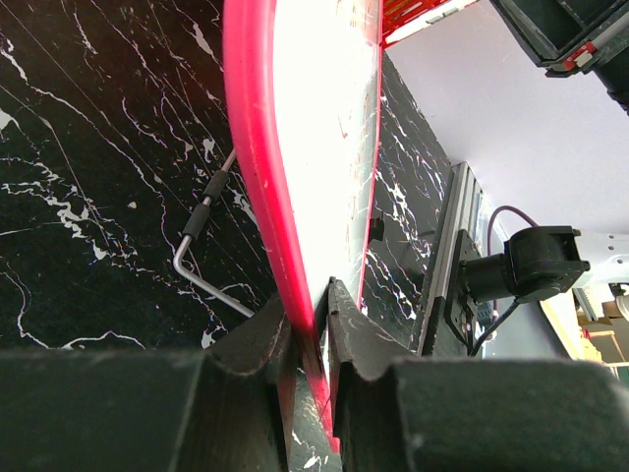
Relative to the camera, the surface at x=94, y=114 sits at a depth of 231 mm.
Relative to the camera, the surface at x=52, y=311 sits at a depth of 186 mm.
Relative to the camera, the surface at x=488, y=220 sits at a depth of 784 mm.
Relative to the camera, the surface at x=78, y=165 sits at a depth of 215 mm.
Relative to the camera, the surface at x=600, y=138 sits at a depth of 660 mm.
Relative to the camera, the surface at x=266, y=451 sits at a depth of 77 mm.
